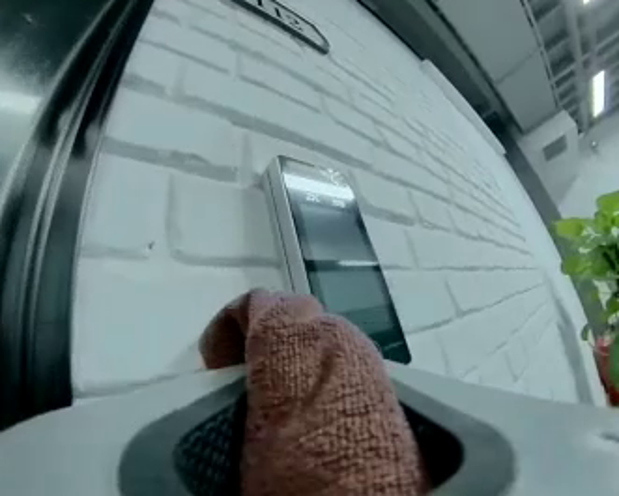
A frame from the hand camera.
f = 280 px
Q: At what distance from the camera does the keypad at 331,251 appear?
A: approximately 17.8 cm
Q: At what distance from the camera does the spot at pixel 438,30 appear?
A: approximately 181.9 cm
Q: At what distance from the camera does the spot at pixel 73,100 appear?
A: approximately 11.1 cm
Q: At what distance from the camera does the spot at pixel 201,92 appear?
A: approximately 20.5 cm
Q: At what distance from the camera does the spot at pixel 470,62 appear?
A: approximately 213.3 cm
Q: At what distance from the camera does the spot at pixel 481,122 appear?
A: approximately 203.2 cm
